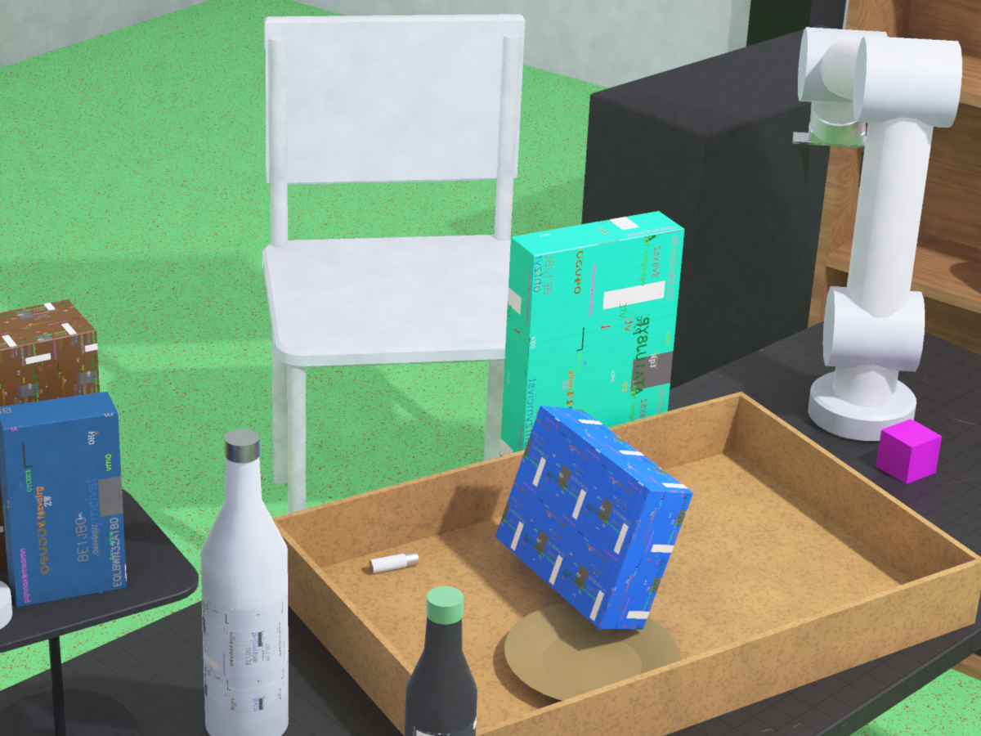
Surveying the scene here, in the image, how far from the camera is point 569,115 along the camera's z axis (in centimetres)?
533.0

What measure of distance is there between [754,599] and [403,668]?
0.430 metres

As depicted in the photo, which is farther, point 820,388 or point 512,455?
point 820,388

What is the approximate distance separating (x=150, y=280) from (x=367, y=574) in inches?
92.64

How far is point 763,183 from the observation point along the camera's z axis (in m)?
3.890

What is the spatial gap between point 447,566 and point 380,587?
8.1cm

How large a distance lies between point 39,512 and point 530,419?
27.23 inches

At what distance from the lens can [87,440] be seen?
1636mm

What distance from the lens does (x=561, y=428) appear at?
2.036 metres

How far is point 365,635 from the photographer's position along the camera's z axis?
1.890m

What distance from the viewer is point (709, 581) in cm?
210.6

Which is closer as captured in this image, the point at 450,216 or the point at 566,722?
the point at 566,722

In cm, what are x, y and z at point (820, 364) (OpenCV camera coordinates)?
(41.6, -0.5, 256.4)

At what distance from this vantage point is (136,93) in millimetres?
5342

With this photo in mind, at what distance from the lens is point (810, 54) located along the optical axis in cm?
260.1

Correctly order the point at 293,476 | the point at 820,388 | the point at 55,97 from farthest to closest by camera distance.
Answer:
1. the point at 55,97
2. the point at 293,476
3. the point at 820,388

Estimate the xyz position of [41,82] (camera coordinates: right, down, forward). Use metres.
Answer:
(-1.192, -0.758, 5.390)
